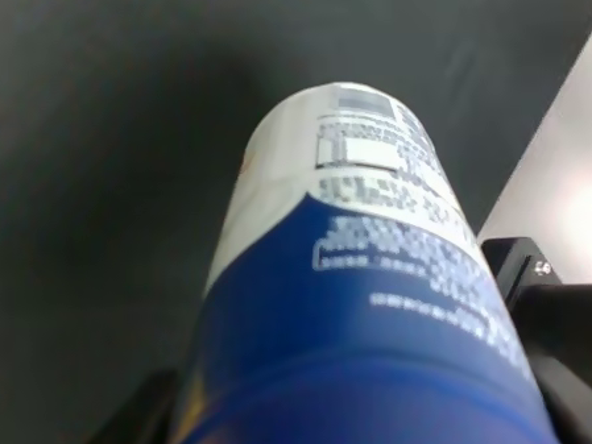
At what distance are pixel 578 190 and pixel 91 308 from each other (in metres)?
0.465

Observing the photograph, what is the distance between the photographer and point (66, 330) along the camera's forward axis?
342mm

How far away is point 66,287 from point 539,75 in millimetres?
387

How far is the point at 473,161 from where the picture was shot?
1.731 ft

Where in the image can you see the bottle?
(351, 302)

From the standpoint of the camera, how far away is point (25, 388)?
13.00 inches

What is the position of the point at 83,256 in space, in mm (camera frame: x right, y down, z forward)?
(-91, 15, 348)

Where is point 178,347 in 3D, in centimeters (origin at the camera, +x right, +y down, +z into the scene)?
(-5.5, 5.9, 37.7)

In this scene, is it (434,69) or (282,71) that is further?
(434,69)

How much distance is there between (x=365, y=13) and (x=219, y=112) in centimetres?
12.4

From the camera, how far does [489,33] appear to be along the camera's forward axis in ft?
1.783

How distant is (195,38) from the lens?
0.389 metres

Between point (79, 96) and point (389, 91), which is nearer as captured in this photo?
point (79, 96)

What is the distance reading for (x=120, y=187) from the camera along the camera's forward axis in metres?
0.361

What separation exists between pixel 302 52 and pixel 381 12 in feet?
0.232

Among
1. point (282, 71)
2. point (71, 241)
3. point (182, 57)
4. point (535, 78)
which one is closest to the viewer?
point (71, 241)

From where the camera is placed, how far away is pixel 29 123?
1.099 ft

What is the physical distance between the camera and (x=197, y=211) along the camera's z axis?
38.7 centimetres
